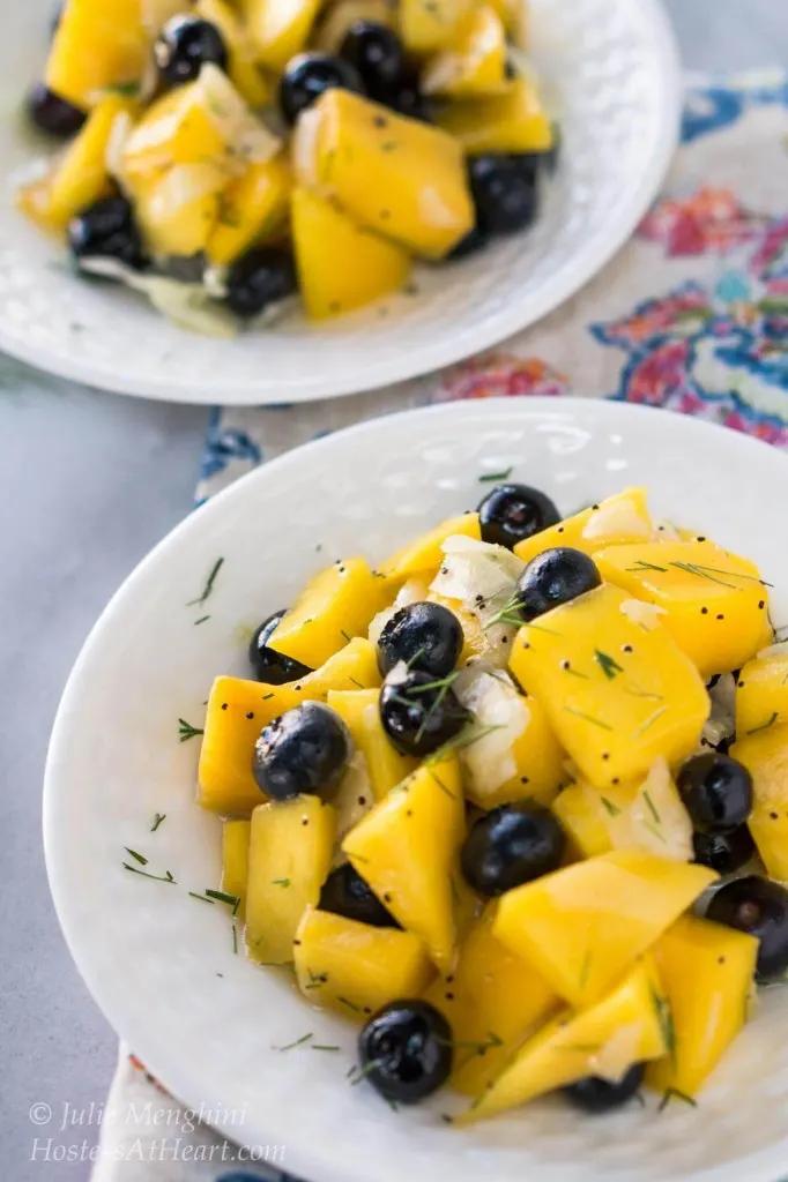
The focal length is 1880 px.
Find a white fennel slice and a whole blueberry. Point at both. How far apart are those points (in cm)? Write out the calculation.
White fennel slice: at (491, 727), depth ≈ 29.3 cm
Whole blueberry: at (302, 753), depth ≈ 29.2 cm
Gap in the image plane ≈ 3.0 cm
Depth gap = 29.3 - 29.2 = 0.1 cm
Total distance = sqrt(gap in the image plane^2 + depth gap^2) = sqrt(3.0^2 + 0.1^2) = 3.0 cm
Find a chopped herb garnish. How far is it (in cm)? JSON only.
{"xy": [663, 1019], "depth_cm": 27.4}
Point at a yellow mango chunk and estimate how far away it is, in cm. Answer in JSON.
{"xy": [596, 919], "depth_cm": 27.4}
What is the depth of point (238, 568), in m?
0.34
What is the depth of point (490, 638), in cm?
31.0
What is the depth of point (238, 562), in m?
0.34
